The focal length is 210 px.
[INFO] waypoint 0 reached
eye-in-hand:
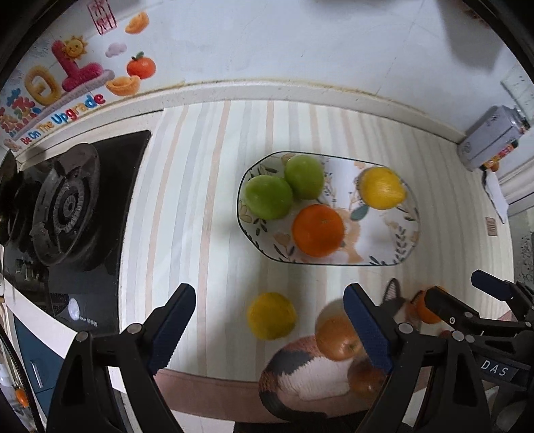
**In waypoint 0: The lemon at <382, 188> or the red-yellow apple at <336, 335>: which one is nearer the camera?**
the red-yellow apple

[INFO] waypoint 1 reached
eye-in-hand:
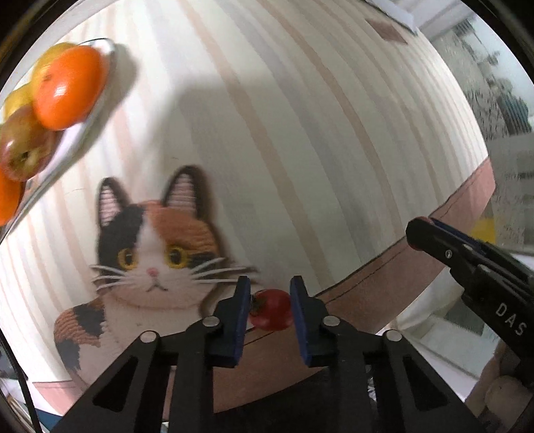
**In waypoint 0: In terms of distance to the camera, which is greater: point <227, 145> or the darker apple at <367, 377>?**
point <227, 145>

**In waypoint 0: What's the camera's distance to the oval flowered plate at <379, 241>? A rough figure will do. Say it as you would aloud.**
twenty-seven centimetres

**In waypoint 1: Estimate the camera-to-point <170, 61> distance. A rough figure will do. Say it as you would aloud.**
thirteen centimetres

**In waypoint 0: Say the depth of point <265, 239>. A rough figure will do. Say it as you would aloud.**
twenty-six centimetres

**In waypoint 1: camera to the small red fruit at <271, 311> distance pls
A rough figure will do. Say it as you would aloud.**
twelve centimetres

